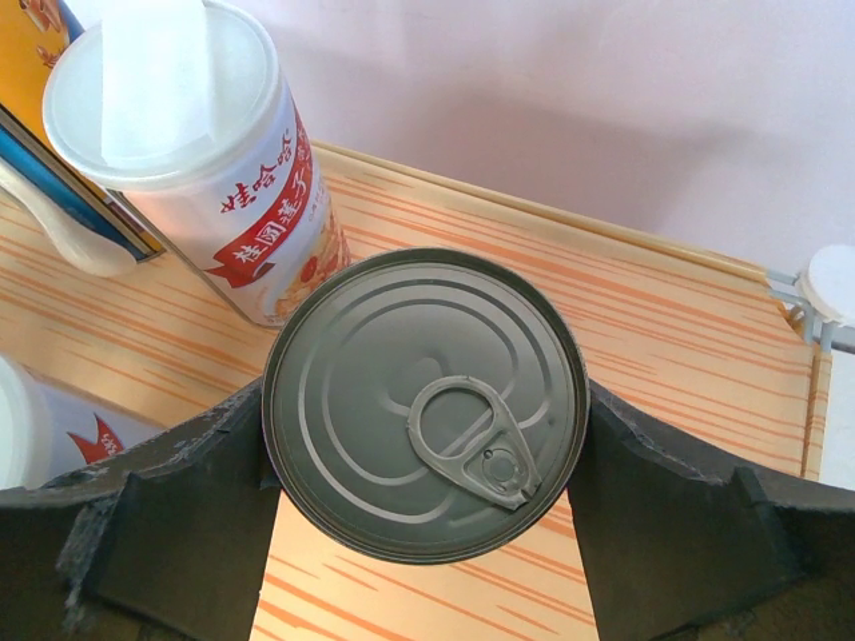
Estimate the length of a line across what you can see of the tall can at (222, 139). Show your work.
Real span: about 6.0 cm
Edges: (149, 223), (281, 73)
Span in pixels = sqrt((281 - 149)^2 + (223 - 73)^2) = 200 px
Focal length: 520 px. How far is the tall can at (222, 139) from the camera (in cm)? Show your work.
Distance = focal length * real span / span in pixels = 520 * 6.0 / 200 = 15.6 cm
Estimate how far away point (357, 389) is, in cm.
11.5
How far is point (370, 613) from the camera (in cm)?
19.6
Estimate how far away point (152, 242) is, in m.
0.252
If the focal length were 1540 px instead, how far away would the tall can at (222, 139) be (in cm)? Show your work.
Distance = focal length * real span / span in pixels = 1540 * 6.0 / 200 = 46.2 cm
